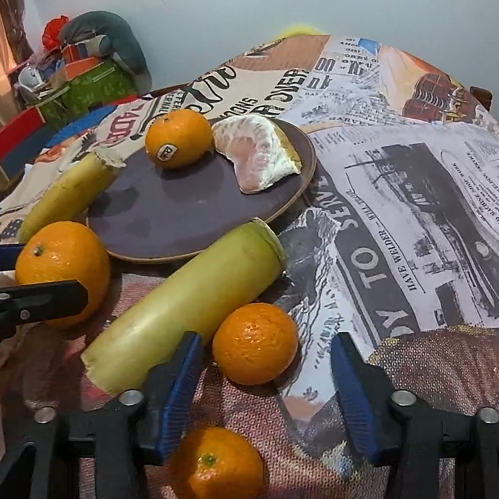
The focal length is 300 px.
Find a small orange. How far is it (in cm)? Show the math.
Position in the image: (255, 344)
Edge pixels: (229, 379), (281, 309)
Size in the image = sqrt((281 - 229)^2 + (379 - 309)^2) = 87 px
Physical size: about 3.7 cm
Depth = focal length * physical size / size in the image = 300 * 3.7 / 87 = 12.8 cm
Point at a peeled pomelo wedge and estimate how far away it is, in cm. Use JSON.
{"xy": [259, 153], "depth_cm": 22.3}
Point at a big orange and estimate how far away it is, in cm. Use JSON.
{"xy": [64, 273], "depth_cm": 13.8}
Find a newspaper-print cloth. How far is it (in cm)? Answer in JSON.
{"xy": [445, 197], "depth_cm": 20.4}
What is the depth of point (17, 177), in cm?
78.9
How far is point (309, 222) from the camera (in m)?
0.190
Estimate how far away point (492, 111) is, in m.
1.058
